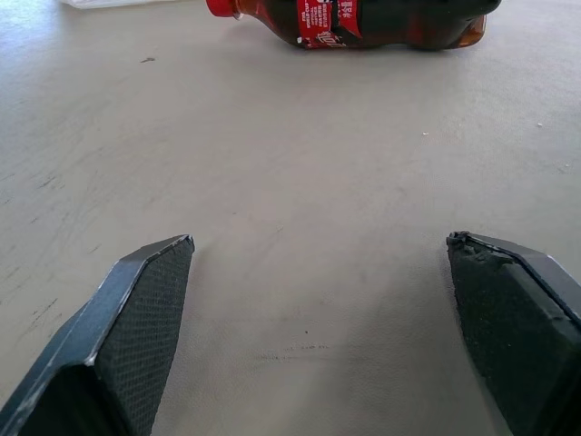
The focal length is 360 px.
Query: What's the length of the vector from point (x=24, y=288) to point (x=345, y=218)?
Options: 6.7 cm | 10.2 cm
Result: 10.2 cm
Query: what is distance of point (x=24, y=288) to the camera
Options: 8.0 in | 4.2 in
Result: 4.2 in
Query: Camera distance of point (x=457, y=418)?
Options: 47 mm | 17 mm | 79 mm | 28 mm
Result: 79 mm
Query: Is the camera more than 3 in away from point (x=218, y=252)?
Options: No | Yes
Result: Yes
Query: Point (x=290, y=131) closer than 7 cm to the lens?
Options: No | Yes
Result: No
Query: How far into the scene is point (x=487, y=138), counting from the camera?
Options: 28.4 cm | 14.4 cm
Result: 14.4 cm
